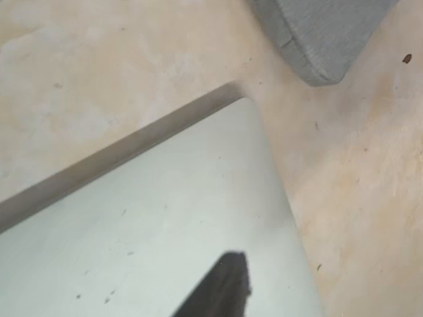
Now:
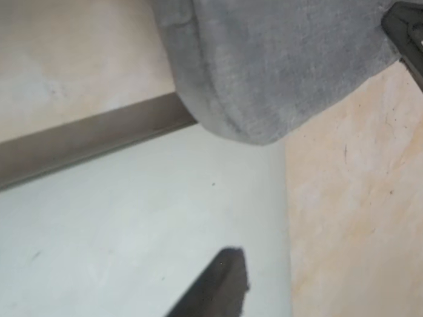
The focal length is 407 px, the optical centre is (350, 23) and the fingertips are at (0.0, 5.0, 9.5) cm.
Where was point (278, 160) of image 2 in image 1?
[261, 140]
